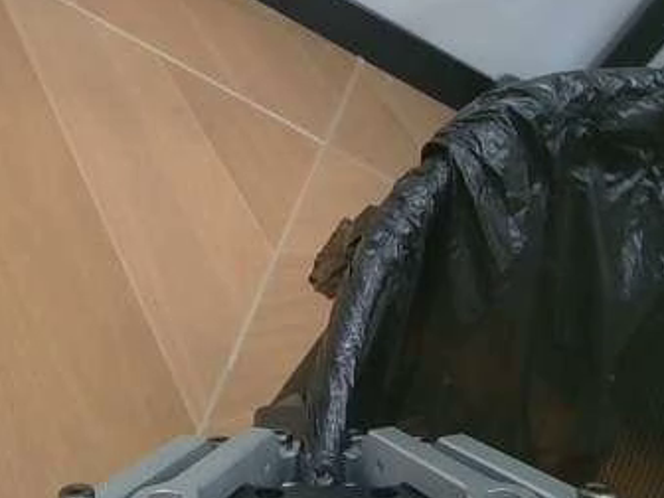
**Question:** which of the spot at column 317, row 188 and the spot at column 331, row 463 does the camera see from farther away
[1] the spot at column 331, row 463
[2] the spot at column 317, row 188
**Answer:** [2]

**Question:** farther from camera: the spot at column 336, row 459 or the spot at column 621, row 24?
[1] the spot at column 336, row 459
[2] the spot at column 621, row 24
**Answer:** [2]

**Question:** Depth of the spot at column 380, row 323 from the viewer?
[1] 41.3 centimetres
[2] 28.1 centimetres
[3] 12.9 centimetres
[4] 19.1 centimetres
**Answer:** [4]

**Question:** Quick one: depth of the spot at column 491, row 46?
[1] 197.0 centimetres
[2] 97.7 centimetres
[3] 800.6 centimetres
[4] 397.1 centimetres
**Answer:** [2]

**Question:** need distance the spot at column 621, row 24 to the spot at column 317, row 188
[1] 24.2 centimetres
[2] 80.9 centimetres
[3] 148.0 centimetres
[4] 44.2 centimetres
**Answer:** [4]

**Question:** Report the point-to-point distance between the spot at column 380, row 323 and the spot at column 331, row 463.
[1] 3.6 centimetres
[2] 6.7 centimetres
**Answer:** [1]

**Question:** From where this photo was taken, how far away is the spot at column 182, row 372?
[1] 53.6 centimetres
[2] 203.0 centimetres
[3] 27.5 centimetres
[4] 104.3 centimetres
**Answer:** [1]

